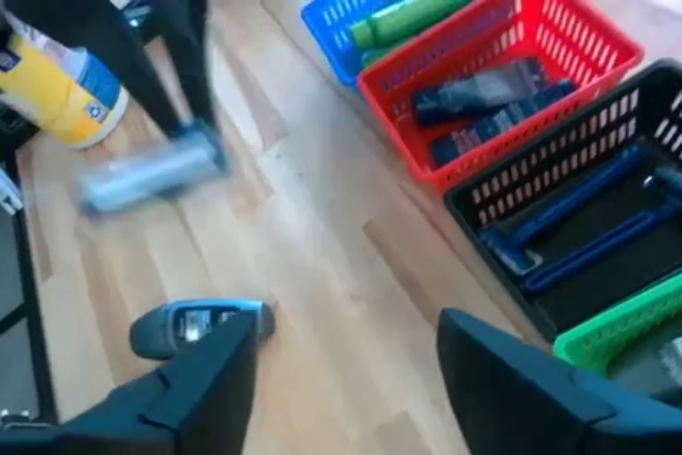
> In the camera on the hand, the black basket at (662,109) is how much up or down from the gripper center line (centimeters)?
Up 4.0 cm.
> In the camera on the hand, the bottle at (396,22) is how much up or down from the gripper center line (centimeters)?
Up 10.1 cm.
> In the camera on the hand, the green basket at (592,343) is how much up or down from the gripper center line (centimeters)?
Down 7.5 cm.
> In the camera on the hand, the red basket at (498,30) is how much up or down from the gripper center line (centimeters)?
Up 9.3 cm.
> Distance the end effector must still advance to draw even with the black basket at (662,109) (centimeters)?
~20.5 cm.
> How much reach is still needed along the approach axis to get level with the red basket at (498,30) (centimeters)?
~29.8 cm.
